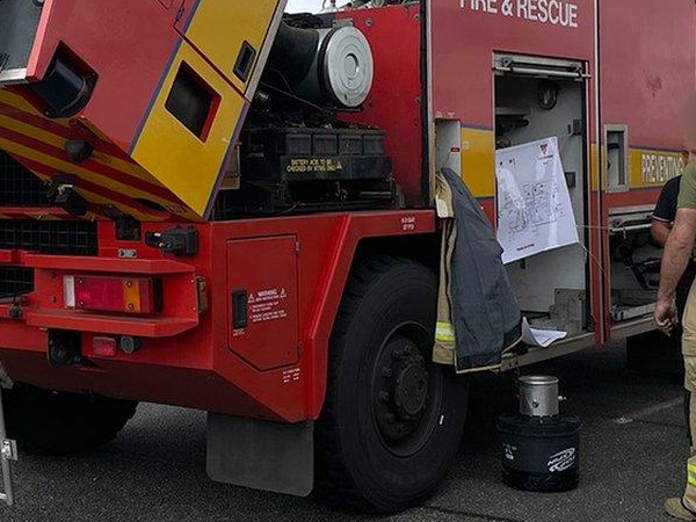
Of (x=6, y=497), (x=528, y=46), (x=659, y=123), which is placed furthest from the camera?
(x=659, y=123)

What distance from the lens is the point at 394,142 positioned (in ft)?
17.7

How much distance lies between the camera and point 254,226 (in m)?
4.29

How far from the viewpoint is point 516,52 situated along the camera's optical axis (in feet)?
19.1

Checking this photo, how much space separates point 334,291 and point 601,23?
111 inches

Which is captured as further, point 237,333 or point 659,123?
point 659,123

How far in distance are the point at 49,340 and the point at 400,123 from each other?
1.96m

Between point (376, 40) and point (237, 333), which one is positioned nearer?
point (237, 333)

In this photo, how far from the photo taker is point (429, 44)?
17.2ft

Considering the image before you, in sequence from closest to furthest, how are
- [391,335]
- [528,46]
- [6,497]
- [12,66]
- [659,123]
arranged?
[12,66] → [6,497] → [391,335] → [528,46] → [659,123]

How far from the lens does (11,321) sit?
15.2ft

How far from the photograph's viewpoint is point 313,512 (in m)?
5.19

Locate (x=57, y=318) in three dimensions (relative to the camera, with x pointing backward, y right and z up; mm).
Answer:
(-4322, -1103, -218)

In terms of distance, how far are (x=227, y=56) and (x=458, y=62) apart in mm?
1540

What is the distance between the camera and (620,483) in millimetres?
5486

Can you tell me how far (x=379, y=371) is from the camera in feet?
16.2

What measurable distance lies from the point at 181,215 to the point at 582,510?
232 cm

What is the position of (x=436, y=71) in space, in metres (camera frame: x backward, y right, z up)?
(-5.28, 0.42, 0.90)

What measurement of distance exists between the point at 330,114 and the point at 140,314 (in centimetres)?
149

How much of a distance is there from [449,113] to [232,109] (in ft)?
4.70

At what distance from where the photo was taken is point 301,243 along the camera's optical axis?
4.52 meters

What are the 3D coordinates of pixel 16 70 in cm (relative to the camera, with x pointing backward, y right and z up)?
(-358, -104, 60)
